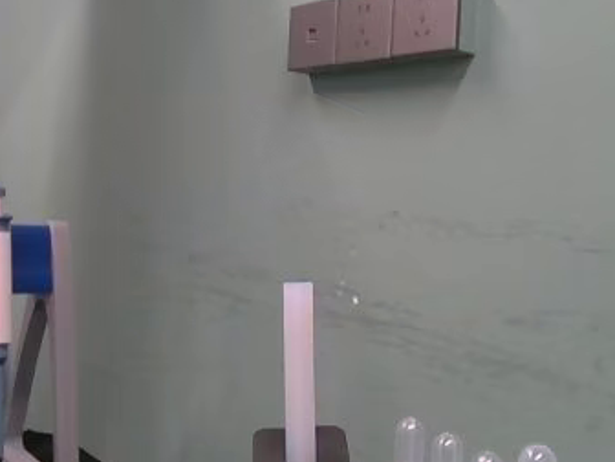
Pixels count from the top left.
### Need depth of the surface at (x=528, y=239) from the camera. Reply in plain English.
The camera is separated from the surface at (x=528, y=239) by 75 cm.

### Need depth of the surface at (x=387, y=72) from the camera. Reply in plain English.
The camera is separated from the surface at (x=387, y=72) by 87 cm.

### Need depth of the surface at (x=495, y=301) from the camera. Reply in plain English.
The camera is separated from the surface at (x=495, y=301) by 77 cm.

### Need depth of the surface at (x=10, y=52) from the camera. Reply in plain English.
The camera is separated from the surface at (x=10, y=52) by 170 cm.

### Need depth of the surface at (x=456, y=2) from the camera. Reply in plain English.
The camera is separated from the surface at (x=456, y=2) by 76 cm.

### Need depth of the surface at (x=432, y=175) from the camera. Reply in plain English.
The camera is separated from the surface at (x=432, y=175) by 83 cm.

